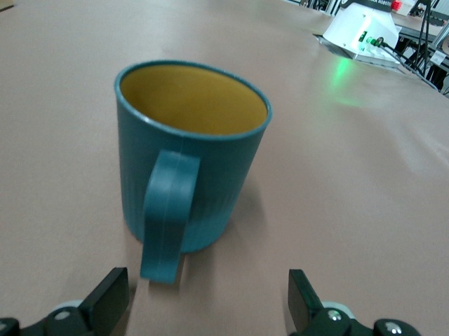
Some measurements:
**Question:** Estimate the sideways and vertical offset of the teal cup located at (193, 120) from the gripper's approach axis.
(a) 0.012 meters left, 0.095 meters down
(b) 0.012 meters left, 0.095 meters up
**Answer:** (b) 0.012 meters left, 0.095 meters up

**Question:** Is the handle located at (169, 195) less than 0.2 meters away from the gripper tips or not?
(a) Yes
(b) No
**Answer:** (a) Yes

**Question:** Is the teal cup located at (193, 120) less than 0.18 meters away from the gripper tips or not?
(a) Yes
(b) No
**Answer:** (a) Yes

